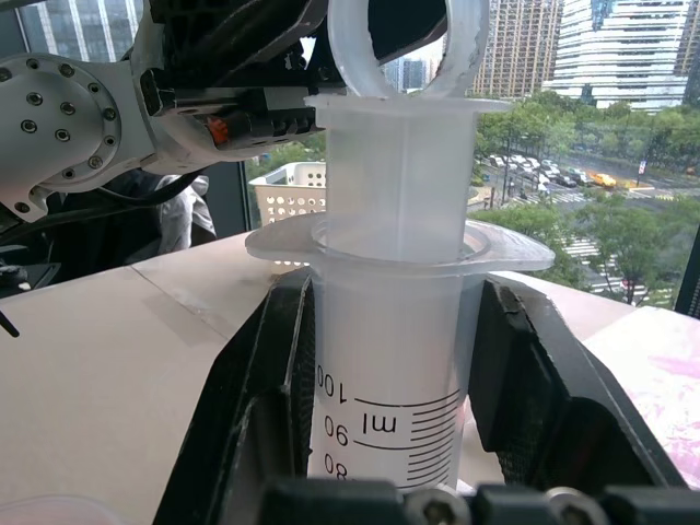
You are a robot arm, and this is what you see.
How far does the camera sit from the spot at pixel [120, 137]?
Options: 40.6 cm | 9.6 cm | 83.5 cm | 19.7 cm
19.7 cm
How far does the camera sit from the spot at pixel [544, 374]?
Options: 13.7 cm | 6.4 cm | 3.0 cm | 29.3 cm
6.4 cm
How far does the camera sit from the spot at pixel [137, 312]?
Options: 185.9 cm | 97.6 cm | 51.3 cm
51.3 cm
